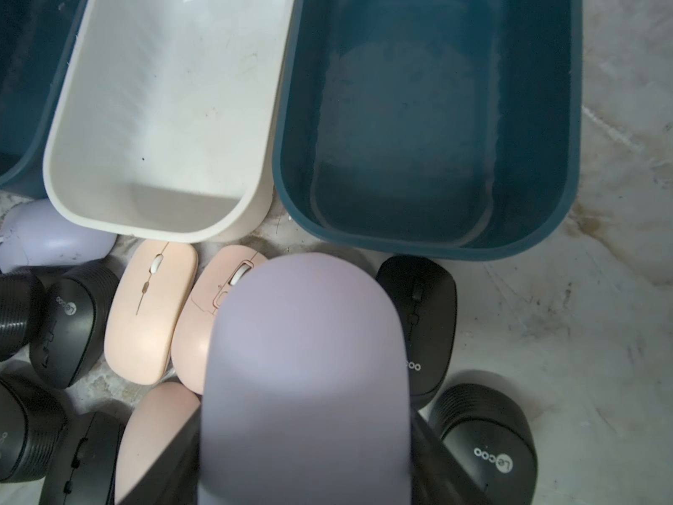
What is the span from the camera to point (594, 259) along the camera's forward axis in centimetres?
21.7

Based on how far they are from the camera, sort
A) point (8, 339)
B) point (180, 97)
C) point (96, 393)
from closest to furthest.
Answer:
point (8, 339) → point (96, 393) → point (180, 97)

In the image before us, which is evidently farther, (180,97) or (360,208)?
(180,97)

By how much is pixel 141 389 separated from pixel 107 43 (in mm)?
261

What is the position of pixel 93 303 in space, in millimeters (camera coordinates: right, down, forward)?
(-188, 37, 199)

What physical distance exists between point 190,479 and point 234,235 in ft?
0.493

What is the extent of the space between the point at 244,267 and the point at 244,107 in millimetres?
137

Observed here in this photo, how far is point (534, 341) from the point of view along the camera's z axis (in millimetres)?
211

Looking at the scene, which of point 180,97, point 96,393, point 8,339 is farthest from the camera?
point 180,97

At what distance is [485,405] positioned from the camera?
186 mm

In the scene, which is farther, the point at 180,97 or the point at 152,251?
the point at 180,97

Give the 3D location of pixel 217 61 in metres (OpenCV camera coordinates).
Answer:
(-0.111, -0.164, 0.250)

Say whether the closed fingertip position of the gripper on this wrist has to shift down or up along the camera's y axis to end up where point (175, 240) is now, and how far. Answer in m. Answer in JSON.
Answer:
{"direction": "up", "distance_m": 0.057}

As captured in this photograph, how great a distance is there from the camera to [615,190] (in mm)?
223

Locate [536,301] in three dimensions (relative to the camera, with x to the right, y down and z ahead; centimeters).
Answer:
(13.8, 3.2, 21.5)

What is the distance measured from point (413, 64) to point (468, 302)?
179 millimetres

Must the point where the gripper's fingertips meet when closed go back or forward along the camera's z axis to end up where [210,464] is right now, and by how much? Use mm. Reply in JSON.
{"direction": "back", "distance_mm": 30}

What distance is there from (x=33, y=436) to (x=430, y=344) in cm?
29.5

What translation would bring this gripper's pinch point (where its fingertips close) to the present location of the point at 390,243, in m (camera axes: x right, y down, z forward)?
(0.038, -0.055, 0.063)

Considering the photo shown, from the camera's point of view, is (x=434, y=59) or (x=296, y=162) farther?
(x=434, y=59)

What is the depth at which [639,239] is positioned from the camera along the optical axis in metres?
0.218

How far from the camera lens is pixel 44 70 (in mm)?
257

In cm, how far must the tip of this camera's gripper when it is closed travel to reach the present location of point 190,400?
15.7

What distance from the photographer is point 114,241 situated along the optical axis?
233 millimetres

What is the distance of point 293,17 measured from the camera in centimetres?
17.9

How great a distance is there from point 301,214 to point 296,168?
50mm

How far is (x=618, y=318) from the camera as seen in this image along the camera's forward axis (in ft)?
0.694
